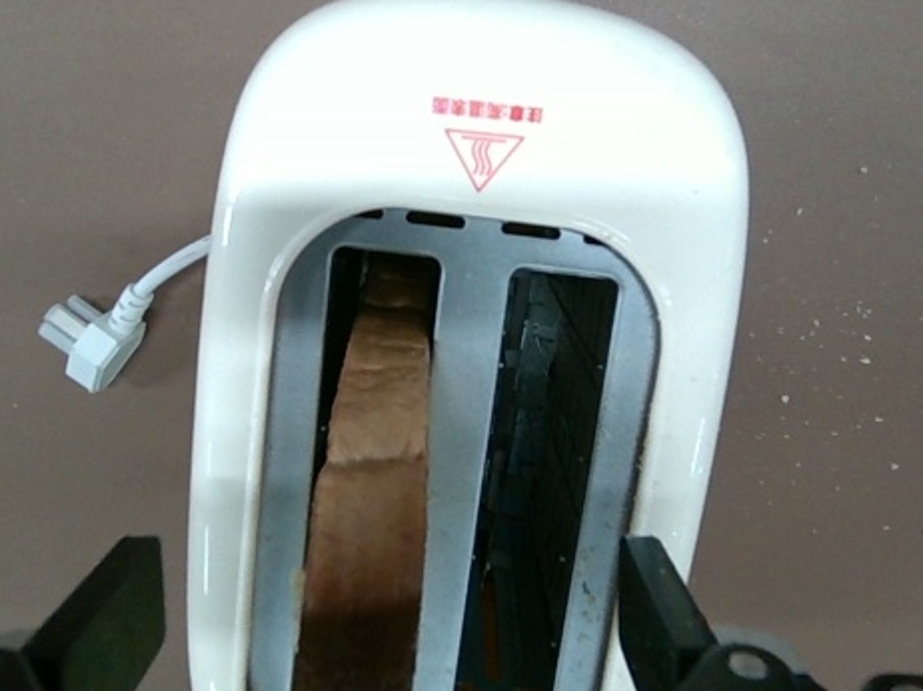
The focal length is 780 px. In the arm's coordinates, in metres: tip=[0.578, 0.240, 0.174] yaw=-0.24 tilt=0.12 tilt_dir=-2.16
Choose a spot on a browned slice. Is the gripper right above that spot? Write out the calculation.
Browned slice: pixel (366, 514)
Going straight down, the gripper lands at: (393, 552)
Error right in the image ≈ 0.000 m
Error up in the image ≈ 0.027 m
Image right, in the arm's axes = (cos(yaw), sin(yaw)) = (cos(-0.24), sin(-0.24)) = (0.971, -0.238)
Image up, in the arm's axes = (-sin(yaw), cos(yaw)) = (0.238, 0.971)
Move = error right × image right + error up × image up = 0.000 × (0.971, -0.238) + 0.027 × (0.238, 0.971) = (0.006, 0.026) m
New position = tip + move = (0.578, 0.240) + (0.006, 0.026) = (0.584, 0.266) m
Length of the move = √(0.006² + 0.026²) = 0.027 m
Lined up (within 0.02 m)? 0.027 ≥ 0.02, so no
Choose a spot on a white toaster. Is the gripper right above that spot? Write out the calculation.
White toaster: pixel (476, 192)
Going straight down, the gripper lands at: (393, 552)
Error right in the image ≈ 0.019 m
Error up in the image ≈ 0.075 m
Image right, in the arm's axes = (cos(yaw), sin(yaw)) = (cos(-0.24), sin(-0.24)) = (0.971, -0.238)
Image up, in the arm's axes = (-sin(yaw), cos(yaw)) = (0.238, 0.971)
Move = error right × image right + error up × image up = 0.019 × (0.971, -0.238) + 0.075 × (0.238, 0.971) = (0.036, 0.068) m
New position = tip + move = (0.578, 0.240) + (0.036, 0.068) = (0.614, 0.308) m
Length of the move = √(0.036² + 0.068²) = 0.077 m
Lined up (within 0.02 m)? 0.077 ≥ 0.02, so no
